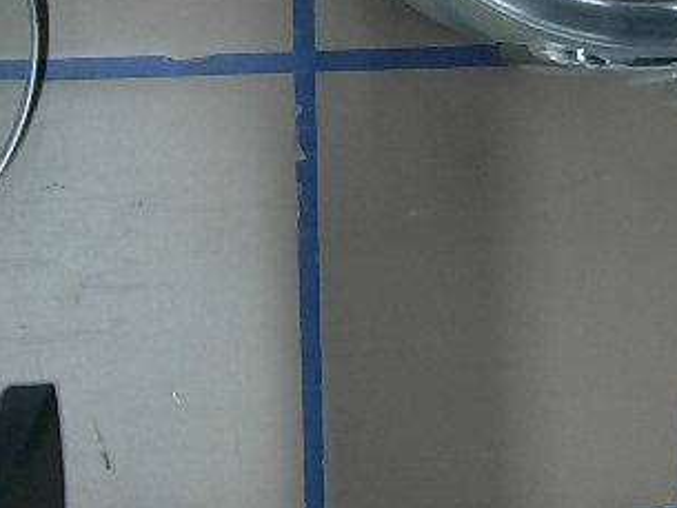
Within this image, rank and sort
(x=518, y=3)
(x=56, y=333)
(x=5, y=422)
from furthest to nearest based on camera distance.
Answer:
(x=56, y=333) > (x=518, y=3) > (x=5, y=422)

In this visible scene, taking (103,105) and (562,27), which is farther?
(103,105)

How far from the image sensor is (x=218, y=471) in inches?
20.68

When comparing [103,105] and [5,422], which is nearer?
[5,422]

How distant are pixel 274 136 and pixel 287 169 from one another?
0.02 meters

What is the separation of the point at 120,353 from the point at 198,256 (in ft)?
0.20

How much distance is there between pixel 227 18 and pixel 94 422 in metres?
0.21

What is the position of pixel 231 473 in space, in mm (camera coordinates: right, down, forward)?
(-53, 109, 526)

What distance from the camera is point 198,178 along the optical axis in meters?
0.48

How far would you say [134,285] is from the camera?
0.50m

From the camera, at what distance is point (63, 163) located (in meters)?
0.48

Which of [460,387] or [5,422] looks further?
[460,387]

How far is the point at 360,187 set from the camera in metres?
0.49

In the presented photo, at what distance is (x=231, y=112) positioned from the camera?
0.48 metres

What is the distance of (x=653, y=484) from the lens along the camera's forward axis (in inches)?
21.40

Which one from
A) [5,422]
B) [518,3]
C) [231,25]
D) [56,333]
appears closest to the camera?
[5,422]

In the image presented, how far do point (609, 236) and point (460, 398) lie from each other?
0.352ft

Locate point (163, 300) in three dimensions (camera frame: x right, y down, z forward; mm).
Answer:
(-84, 22, 500)

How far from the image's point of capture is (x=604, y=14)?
1.102ft

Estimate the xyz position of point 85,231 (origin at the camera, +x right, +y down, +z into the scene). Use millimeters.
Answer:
(-120, -10, 488)

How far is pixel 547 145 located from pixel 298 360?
158mm

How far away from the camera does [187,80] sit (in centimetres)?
47.2

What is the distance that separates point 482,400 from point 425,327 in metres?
0.05
